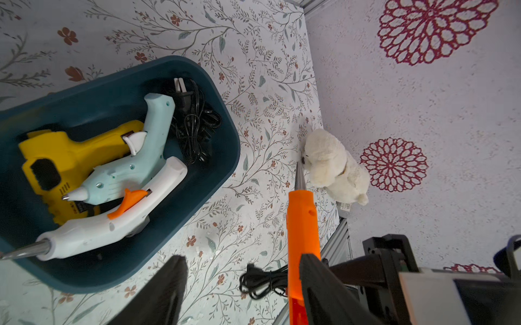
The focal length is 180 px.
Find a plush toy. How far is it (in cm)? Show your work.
Pixel: (332, 166)
Edge pixels: (305, 141), (365, 204)
Size in pixels = √((365 - 305)² + (204 - 141)²) = 87 px
Actual size ≈ 23.9 cm
Distance from the camera = focal length · actual size / size in pixels = 180 · 23.9 / 87 = 49.4 cm
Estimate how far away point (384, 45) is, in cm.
52.0
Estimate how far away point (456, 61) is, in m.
0.437
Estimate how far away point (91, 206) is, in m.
0.188
